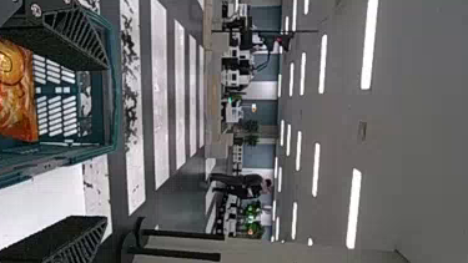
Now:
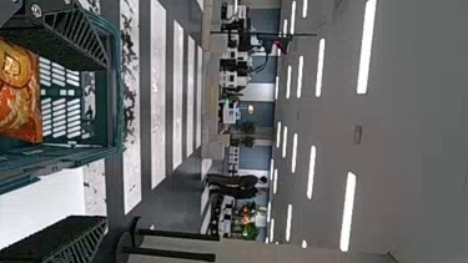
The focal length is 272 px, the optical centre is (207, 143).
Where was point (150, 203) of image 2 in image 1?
[154, 203]
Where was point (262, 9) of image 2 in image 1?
[263, 7]
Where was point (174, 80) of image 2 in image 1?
[175, 80]
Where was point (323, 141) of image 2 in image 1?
[328, 138]
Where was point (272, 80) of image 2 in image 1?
[275, 78]
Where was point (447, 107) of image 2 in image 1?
[453, 101]
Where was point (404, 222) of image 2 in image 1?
[412, 218]
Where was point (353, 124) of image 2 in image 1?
[357, 120]
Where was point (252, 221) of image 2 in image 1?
[257, 220]
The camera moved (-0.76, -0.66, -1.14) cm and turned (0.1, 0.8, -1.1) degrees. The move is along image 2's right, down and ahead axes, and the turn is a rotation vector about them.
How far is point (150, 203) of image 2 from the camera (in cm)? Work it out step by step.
Same point in image 1: (154, 203)
Lens distortion: small
Corrected for the turn = (154, 203) rotated by (-0.1, -0.8, 1.1) degrees = (149, 203)
Parallax in x = 149 - 150 = -1 px, too small to triangulate
Depth by eye ~ 325.5 cm
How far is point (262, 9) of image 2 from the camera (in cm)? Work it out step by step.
Same point in image 1: (263, 7)
Lens distortion: small
Corrected for the turn = (263, 7) rotated by (-0.1, -0.8, 1.1) degrees = (262, 9)
Parallax in x = 262 - 262 = 0 px, too small to triangulate
Depth by eye ~ 1260.9 cm
